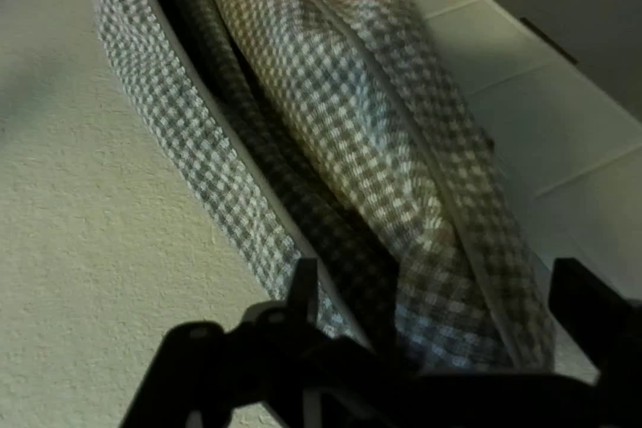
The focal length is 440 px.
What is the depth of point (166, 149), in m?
0.237
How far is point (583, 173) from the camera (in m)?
0.313
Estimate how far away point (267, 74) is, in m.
0.263
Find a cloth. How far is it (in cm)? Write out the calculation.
Location: (299, 103)
Opposite edges: (228, 237), (466, 108)
Span in pixels = √((466 − 228)² + (237 − 108)²) = 271 px
Physical span ≈ 13.5 cm
Depth = focal length × physical span ÷ span in pixels = 440 × 13.5 ÷ 271 = 21.9 cm
